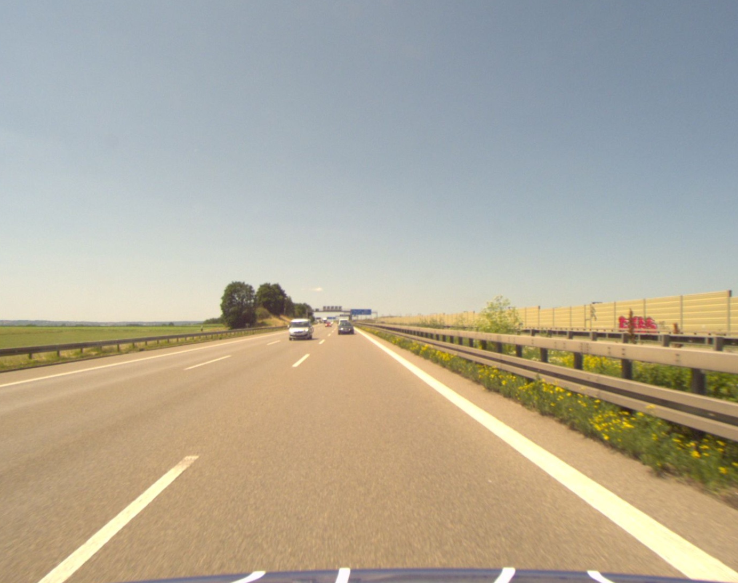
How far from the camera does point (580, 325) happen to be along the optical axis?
194 ft

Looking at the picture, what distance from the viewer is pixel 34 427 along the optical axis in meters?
7.83

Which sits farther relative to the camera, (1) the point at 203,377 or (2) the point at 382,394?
(1) the point at 203,377

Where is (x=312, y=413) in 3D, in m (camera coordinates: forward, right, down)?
(8.52, -1.05, 2.20)

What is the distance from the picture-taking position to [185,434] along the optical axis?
7197mm

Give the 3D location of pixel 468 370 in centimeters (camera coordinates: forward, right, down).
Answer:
(1309, 261, 213)

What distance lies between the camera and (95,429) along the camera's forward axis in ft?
25.0

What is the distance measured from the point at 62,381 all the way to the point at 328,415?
10.8 metres

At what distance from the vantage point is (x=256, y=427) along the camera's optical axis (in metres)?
7.59

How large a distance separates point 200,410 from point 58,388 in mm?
6376

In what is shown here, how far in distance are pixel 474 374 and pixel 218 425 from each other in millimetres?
6141

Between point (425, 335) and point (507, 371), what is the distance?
13.0m

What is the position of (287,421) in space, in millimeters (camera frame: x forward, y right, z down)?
(7984, -1398, 2197)

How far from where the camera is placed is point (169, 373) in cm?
1612

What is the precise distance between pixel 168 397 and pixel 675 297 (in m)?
44.5

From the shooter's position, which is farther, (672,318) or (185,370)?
(672,318)

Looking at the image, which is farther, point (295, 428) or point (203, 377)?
point (203, 377)

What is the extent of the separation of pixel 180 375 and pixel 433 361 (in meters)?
8.34

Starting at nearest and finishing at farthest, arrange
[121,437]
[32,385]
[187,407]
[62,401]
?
[121,437]
[187,407]
[62,401]
[32,385]

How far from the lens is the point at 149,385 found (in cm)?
1318

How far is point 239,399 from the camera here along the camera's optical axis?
10.3 m

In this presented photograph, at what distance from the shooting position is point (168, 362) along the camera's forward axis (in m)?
20.3

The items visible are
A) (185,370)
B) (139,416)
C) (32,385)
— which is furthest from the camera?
(185,370)
